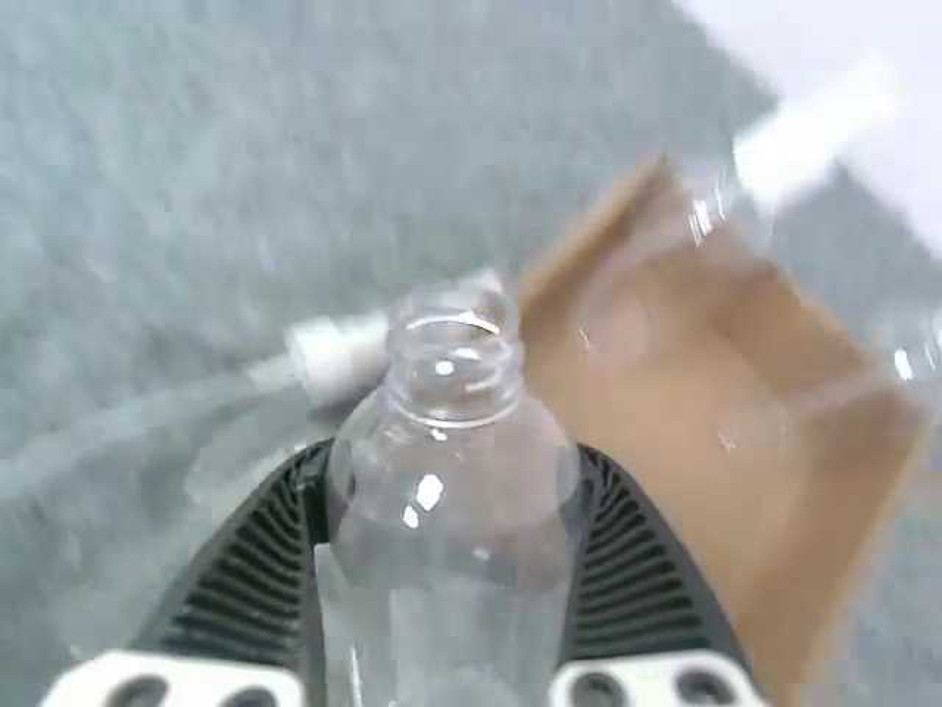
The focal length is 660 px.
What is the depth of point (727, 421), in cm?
37.3
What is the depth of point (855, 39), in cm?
44.9
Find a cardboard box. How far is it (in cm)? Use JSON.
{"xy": [776, 519], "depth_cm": 35.3}
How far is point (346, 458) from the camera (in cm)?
11.8
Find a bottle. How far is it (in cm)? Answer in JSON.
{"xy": [457, 504], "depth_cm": 10.8}
